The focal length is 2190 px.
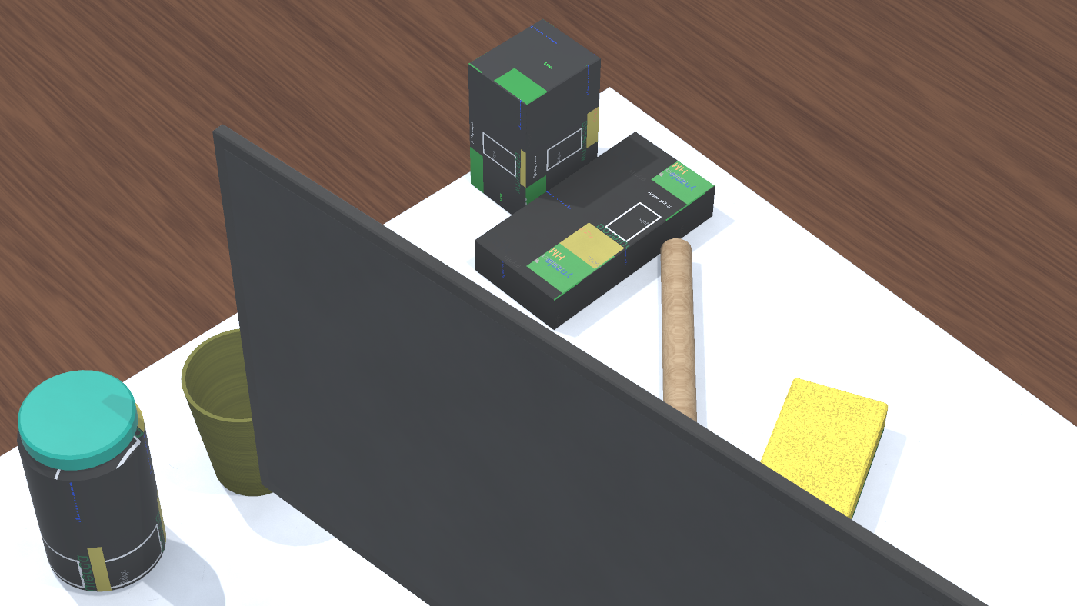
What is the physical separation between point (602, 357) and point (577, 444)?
1.759 feet

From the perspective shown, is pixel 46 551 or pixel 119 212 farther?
pixel 119 212

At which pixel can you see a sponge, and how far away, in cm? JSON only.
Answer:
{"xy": [826, 442], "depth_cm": 159.9}

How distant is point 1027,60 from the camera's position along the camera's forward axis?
10.049 ft

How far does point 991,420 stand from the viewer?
1.653 metres

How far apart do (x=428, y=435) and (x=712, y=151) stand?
1716 mm

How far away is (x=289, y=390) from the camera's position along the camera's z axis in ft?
4.434

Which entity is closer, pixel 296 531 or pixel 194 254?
pixel 296 531

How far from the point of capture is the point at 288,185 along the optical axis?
120.7 centimetres

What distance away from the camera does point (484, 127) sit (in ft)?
5.769

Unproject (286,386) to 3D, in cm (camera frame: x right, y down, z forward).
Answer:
(-15.5, 5.1, 135.1)

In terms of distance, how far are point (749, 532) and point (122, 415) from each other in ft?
1.721

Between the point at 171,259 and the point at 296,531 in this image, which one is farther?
the point at 171,259

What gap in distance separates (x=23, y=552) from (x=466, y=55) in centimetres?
160.9

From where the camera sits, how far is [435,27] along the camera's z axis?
10.180 ft

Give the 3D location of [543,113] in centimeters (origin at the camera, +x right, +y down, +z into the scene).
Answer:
(0.4, -14.8, 171.7)

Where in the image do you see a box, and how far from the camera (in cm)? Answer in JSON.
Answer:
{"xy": [593, 229], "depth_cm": 173.8}

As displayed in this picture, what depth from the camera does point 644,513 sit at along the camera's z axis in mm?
1154

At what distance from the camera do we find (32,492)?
4.854 ft
